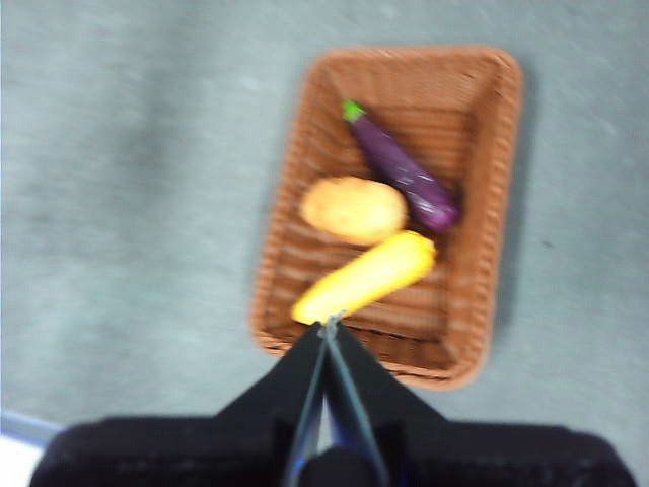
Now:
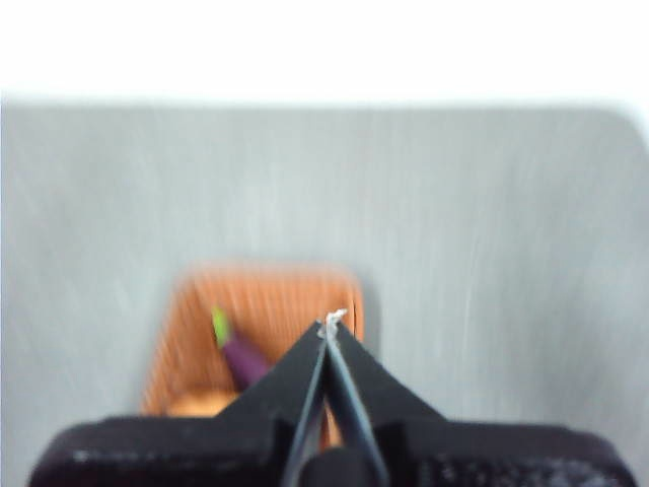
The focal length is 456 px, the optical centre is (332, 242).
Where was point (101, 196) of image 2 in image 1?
out of view
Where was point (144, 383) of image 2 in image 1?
[280, 173]
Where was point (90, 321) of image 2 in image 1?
[227, 114]
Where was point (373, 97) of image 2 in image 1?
out of view
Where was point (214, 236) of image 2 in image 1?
[343, 22]
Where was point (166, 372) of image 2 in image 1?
[301, 158]
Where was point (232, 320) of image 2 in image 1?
[364, 112]
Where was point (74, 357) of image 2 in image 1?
[216, 148]
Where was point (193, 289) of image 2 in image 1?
[323, 76]
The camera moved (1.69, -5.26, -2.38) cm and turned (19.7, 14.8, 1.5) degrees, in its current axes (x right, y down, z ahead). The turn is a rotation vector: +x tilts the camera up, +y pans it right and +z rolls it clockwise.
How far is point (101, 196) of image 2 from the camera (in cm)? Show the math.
Same point in image 1: out of view, so can't triangulate
Depth: about 62.3 cm
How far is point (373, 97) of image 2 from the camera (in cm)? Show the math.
Same point in image 1: out of view, so can't triangulate
Depth: about 71.8 cm
